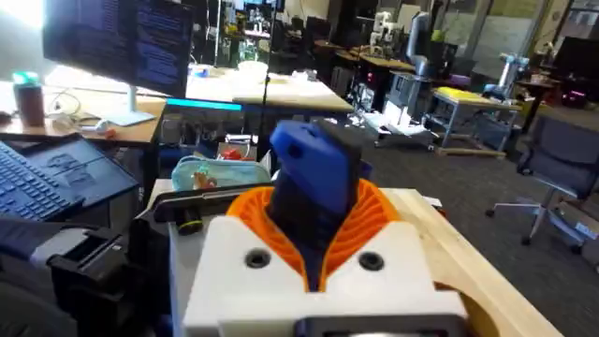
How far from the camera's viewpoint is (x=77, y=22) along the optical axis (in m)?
1.434

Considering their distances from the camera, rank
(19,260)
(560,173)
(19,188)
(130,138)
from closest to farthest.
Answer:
(19,260)
(19,188)
(130,138)
(560,173)

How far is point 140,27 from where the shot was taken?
1.405 metres

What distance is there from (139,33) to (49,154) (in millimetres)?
706

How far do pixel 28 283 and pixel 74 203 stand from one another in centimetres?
44.4

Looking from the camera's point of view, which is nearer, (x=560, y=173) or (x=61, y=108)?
(x=61, y=108)

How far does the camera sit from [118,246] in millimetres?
359

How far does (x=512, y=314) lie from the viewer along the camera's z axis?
63.9cm

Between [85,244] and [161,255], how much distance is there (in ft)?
0.346

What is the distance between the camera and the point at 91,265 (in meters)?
0.332

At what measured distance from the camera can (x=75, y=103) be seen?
1677 millimetres

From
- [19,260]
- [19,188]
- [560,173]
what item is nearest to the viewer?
[19,260]

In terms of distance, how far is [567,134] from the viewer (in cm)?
226.2

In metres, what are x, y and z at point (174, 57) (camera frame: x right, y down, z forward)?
(-0.540, -0.445, 1.434)

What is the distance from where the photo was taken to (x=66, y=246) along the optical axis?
35.2 cm

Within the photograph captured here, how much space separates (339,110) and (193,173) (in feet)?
5.309

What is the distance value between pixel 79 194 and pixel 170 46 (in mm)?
838

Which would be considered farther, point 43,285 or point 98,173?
point 98,173

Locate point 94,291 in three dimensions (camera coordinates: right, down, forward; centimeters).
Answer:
(-19.8, 12.1, 32.3)

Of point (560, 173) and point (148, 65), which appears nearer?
point (148, 65)

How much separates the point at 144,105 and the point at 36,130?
1.761 ft

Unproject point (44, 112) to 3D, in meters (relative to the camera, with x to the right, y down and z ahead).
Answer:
(-1.084, -0.213, 1.429)

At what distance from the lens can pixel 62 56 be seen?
150.1 centimetres
